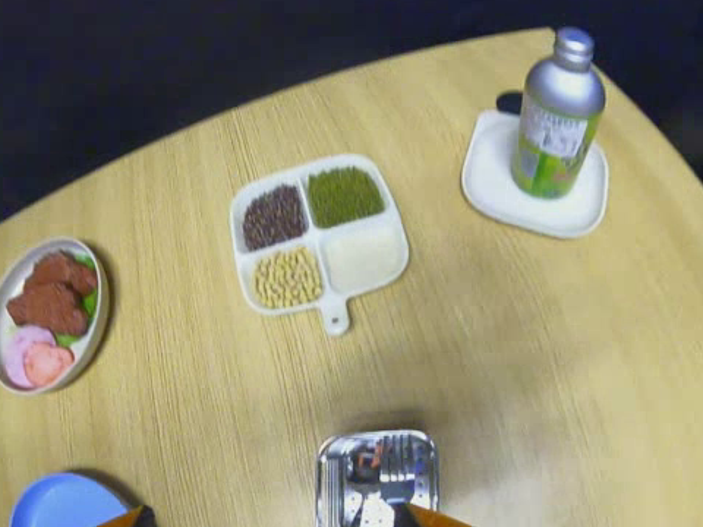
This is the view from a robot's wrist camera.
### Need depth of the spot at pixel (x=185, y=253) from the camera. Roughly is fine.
499 mm.

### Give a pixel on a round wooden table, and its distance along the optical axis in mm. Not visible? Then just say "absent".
(x=612, y=394), 347 mm

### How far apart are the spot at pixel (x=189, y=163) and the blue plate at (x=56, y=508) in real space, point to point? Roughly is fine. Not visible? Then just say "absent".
493 mm.

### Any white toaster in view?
No.

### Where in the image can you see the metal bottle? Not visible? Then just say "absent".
(x=558, y=113)

